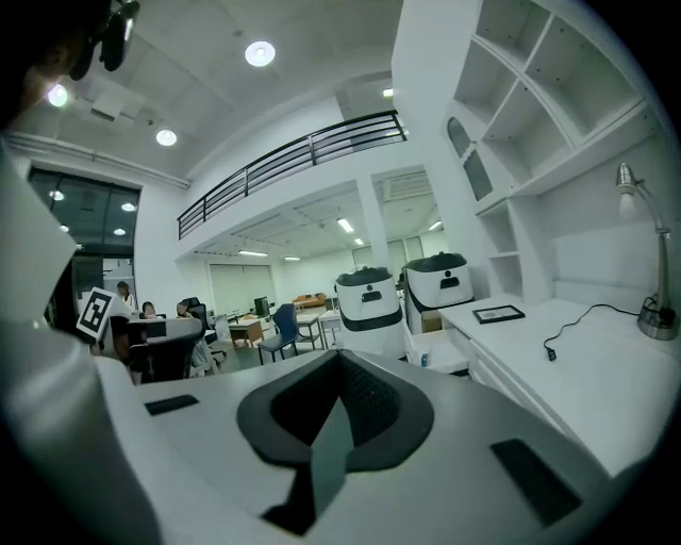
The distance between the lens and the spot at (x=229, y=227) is 269 cm.
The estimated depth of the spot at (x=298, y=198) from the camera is 228 cm.
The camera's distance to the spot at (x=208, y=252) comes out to 448 cm.
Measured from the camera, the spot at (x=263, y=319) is 536 cm away.
